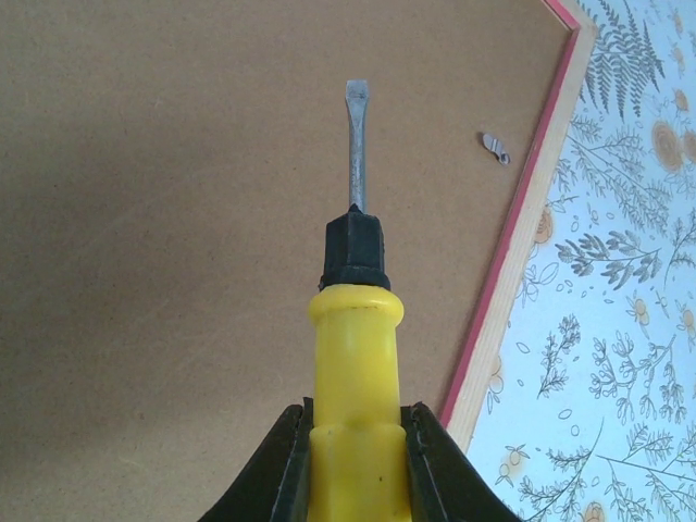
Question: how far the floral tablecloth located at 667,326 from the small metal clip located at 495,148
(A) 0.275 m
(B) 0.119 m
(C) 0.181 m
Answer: (C) 0.181 m

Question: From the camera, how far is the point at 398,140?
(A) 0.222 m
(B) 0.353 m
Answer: (A) 0.222 m

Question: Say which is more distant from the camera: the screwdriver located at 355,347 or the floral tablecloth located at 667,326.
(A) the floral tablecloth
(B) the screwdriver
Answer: (A) the floral tablecloth

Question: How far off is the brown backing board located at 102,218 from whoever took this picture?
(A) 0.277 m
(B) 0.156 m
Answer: (B) 0.156 m

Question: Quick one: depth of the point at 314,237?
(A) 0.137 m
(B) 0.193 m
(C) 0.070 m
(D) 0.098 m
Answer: (B) 0.193 m

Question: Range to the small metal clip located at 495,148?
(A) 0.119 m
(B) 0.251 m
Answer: (B) 0.251 m

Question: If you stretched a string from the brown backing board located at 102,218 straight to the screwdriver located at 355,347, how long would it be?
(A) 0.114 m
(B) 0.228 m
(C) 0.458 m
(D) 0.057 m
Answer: (A) 0.114 m

